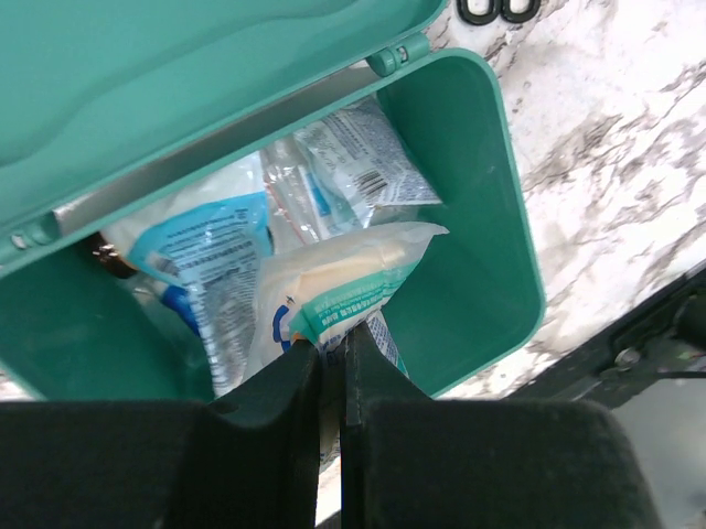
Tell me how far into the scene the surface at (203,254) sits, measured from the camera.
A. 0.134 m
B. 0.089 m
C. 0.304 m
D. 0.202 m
D.
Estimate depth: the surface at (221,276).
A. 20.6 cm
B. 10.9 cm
A.
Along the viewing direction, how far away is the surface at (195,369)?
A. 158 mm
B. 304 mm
B.
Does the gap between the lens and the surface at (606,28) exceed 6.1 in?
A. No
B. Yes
B.
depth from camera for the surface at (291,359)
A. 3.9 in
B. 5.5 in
A.
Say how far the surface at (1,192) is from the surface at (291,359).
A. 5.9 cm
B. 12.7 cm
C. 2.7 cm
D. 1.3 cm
B.
